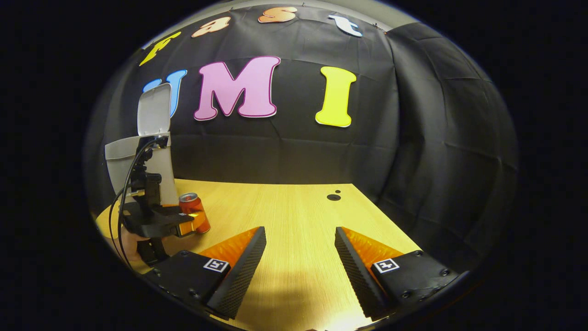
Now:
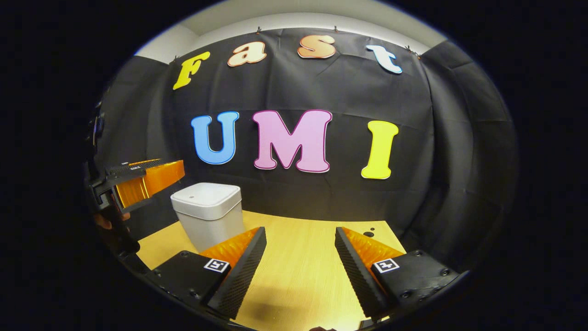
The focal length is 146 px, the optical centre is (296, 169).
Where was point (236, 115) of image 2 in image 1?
[184, 72]
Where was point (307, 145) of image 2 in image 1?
[251, 88]
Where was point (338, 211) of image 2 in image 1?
[292, 169]
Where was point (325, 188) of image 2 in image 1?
[273, 138]
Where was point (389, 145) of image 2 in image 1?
[347, 90]
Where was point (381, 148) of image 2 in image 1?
[337, 93]
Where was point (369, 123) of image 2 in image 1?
[322, 68]
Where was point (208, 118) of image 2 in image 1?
[158, 81]
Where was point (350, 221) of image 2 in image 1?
[309, 183]
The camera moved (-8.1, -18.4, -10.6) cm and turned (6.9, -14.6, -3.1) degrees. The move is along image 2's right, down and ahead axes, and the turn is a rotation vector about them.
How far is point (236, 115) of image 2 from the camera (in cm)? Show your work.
Match in image 1: (184, 72)
Lens distortion: too large to triangulate
Estimated depth ≈ 67.5 cm
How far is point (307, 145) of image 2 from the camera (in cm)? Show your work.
Match in image 1: (251, 88)
Lens distortion: too large to triangulate
Estimated depth ≈ 67.0 cm
